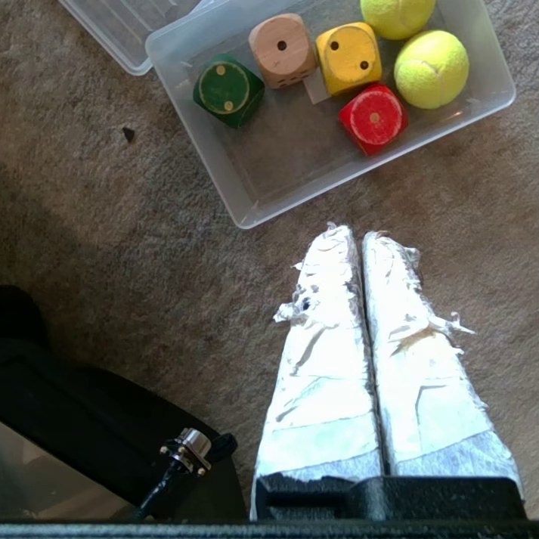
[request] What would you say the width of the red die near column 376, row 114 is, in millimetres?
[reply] 52 mm
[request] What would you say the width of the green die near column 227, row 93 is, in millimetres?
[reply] 55 mm
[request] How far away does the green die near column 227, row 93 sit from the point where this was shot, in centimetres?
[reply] 42.9 cm
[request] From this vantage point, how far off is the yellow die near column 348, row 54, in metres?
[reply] 0.421 m
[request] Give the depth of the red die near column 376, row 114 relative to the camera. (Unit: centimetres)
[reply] 43.4 cm
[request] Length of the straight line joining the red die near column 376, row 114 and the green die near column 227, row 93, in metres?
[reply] 0.133 m
